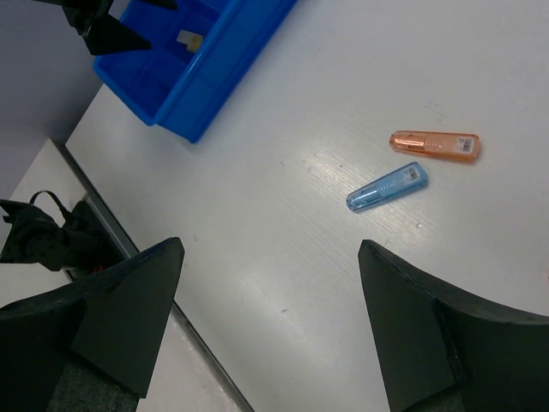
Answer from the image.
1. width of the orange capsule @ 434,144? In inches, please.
1.0 in
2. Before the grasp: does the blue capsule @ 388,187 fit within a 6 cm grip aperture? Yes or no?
yes
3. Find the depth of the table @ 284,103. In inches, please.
17.4 in
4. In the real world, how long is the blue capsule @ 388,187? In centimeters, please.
8.6 cm
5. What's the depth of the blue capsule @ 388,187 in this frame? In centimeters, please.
34.9 cm
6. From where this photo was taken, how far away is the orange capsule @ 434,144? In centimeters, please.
33.7 cm
